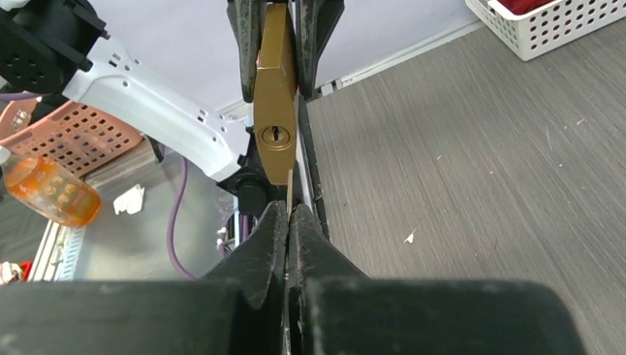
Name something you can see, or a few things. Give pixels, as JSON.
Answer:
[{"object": "key", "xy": [289, 186]}]

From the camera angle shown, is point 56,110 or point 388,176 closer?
point 388,176

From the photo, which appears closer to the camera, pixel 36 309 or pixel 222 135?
pixel 36 309

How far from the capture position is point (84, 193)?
78.1 centimetres

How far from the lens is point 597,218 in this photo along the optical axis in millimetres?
438

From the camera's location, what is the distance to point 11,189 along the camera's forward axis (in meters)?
0.708

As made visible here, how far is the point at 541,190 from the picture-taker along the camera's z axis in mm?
479

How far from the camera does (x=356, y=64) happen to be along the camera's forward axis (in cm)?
80.9

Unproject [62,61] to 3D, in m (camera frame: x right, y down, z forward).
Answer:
(-0.223, -0.103, 0.357)

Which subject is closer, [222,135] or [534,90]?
[222,135]

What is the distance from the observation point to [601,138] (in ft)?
1.591

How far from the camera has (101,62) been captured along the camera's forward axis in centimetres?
38.7

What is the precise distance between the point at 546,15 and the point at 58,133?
0.858 metres

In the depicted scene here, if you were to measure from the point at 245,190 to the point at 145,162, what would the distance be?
1.416 ft

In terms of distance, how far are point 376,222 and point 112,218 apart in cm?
51.9

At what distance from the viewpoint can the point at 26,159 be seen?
2.366 ft

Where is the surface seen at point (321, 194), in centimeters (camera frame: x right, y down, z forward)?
(1.1, 2.4, 61.0)

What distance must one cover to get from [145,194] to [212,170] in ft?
1.159
